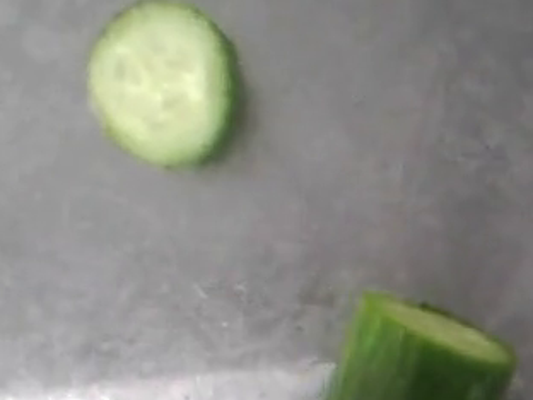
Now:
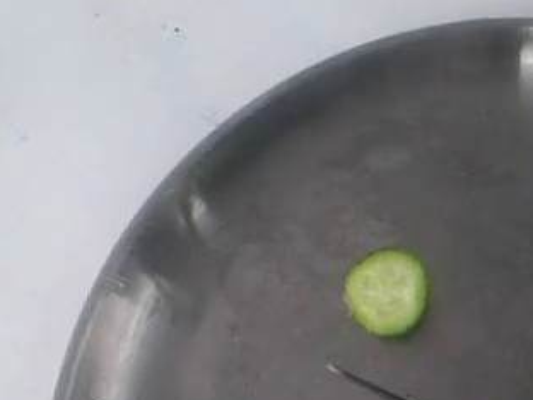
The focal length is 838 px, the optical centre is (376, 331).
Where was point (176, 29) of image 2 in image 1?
out of view
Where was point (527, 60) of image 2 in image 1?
out of view
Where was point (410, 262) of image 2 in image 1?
[191, 22]
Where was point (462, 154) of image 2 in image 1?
out of view
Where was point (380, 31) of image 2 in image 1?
out of view
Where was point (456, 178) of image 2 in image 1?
out of view
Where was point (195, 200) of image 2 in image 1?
out of view
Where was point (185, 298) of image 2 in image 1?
out of view
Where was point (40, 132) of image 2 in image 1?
out of view
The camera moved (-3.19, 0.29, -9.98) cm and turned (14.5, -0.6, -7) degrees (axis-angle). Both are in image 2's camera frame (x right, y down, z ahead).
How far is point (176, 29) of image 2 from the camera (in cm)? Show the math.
Match in image 1: out of view, so can't triangulate
Depth by eye: about 26.5 cm
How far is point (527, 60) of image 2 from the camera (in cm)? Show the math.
Match in image 1: out of view, so can't triangulate
Depth by eye: about 25.2 cm
